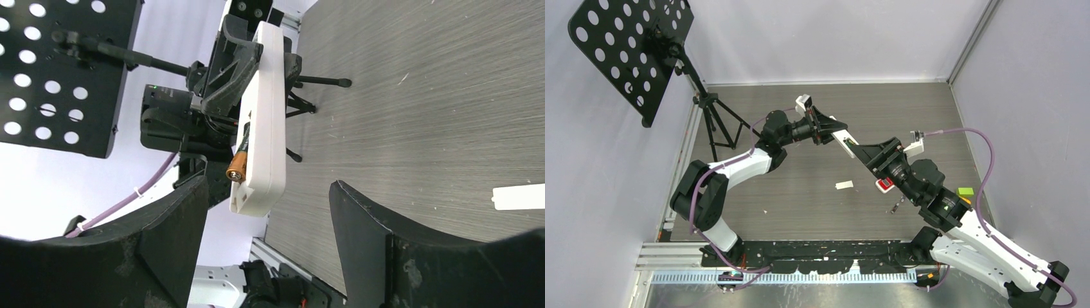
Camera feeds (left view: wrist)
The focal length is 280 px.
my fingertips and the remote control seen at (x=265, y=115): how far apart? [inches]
It's 1.5 in.
